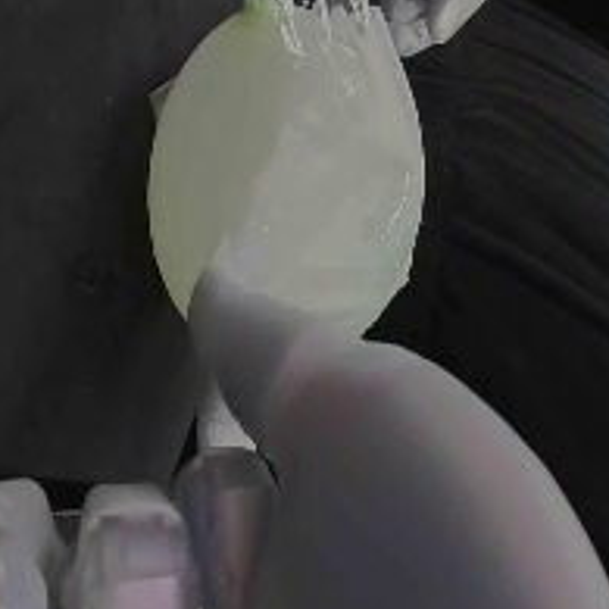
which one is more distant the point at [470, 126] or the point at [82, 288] the point at [470, 126]
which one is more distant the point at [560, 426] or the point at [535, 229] the point at [535, 229]
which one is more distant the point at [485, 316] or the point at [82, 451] the point at [485, 316]
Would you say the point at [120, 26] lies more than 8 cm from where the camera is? yep
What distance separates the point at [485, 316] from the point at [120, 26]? 89.0 cm
